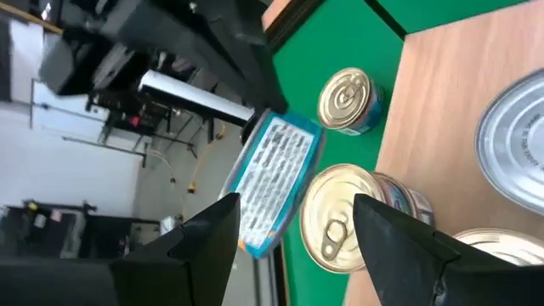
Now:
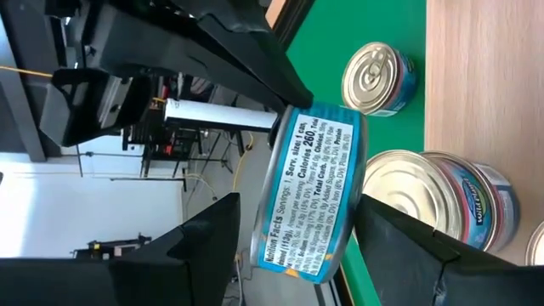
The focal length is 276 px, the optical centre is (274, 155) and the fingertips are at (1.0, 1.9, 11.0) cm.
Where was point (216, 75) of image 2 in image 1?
[216, 72]
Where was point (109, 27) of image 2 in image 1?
[133, 7]
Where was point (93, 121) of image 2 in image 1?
[88, 81]
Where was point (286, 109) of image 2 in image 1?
[264, 111]
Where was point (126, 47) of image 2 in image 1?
[143, 27]
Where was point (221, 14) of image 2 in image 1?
[229, 21]
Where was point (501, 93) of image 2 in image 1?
[441, 136]
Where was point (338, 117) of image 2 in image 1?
[304, 126]
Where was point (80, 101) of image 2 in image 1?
[81, 59]
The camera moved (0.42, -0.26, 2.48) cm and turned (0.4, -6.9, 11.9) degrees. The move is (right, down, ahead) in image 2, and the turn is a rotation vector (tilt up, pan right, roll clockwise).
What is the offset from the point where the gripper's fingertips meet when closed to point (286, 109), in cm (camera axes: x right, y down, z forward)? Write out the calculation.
In image 1: (264, 111)
Lens distortion: small
Corrected for the turn = (264, 111) rotated by (-0.4, 6.9, -11.9) degrees = (288, 112)
Shift in y = 112 - 109 = 3 px, too small to triangulate
Depth by eye: about 9.8 cm
Right of the camera = (x - centre x) * depth / focal length = (286 - 274) * 9.8 / 276 = 0.4 cm
Down from the camera = (y - centre y) * depth / focal length = (109 - 155) * 9.8 / 276 = -1.6 cm
Offset = (right, down, depth) - fingertips = (0.4, -1.6, 9.8) - (1.0, 1.9, 11.0) = (-0.6, -3.5, -1.2) cm
If I closed now, would that point be between the fingertips? no
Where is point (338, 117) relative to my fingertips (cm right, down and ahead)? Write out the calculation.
In image 1: (304, 126)
Lens distortion: small
Corrected for the turn = (304, 126) rotated by (-0.4, 6.9, -11.9) degrees = (331, 118)
Shift in x = 331 - 338 = -7 px, too small to triangulate
Depth by eye: about 9.2 cm
Right of the camera = (x - centre x) * depth / focal length = (338 - 274) * 9.2 / 276 = 2.1 cm
Down from the camera = (y - centre y) * depth / focal length = (117 - 155) * 9.2 / 276 = -1.3 cm
Offset = (right, down, depth) - fingertips = (2.1, -1.3, 9.2) - (1.0, 1.9, 11.0) = (1.1, -3.2, -1.8) cm
If I closed now, would that point be between the fingertips? no
